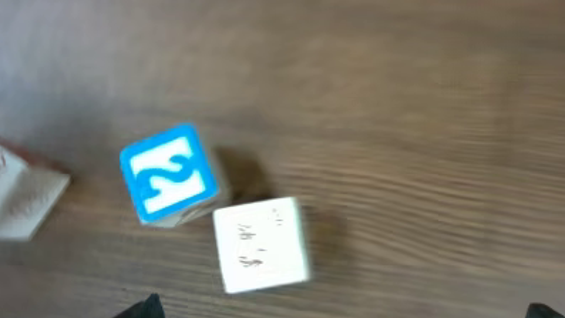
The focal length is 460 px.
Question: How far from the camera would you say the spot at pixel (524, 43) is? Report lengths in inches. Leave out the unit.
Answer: 7.9

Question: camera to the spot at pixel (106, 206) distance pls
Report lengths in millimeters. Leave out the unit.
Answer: 206

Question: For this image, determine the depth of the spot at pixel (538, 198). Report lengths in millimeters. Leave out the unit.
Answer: 187

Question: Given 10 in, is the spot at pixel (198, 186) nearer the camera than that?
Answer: yes

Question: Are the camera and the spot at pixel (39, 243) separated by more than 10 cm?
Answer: yes

